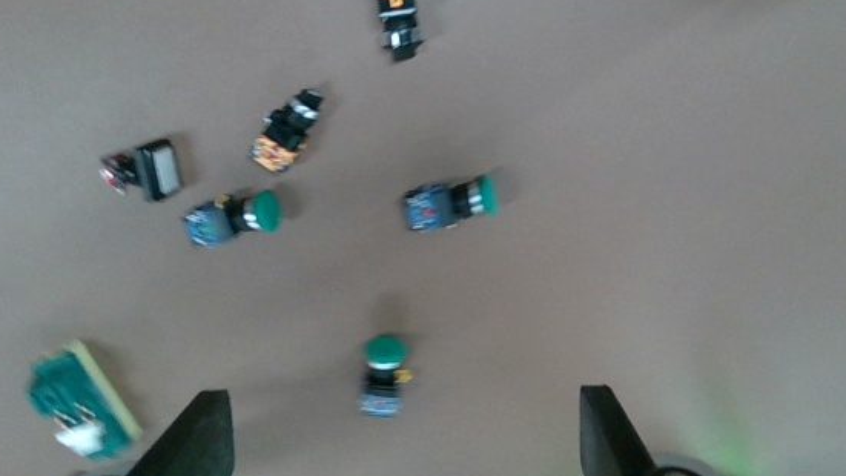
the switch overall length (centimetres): 12.2
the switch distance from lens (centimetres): 57.6
